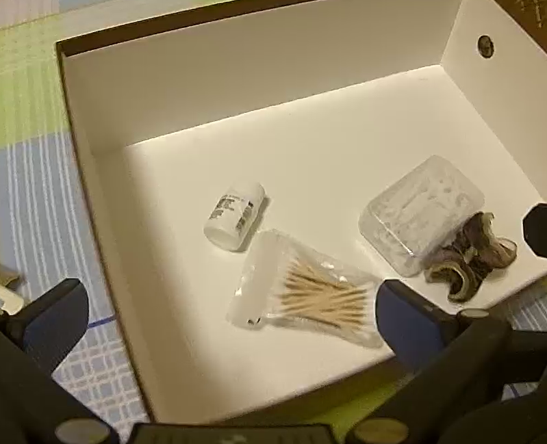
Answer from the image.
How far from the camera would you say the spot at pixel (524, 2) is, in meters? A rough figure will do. 0.70
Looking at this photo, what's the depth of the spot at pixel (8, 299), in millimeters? 291
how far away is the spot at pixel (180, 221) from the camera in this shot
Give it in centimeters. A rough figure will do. 36
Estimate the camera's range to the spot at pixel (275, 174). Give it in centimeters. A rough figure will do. 39
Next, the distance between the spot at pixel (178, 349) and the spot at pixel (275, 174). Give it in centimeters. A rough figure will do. 15
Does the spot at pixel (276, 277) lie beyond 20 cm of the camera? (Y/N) Y
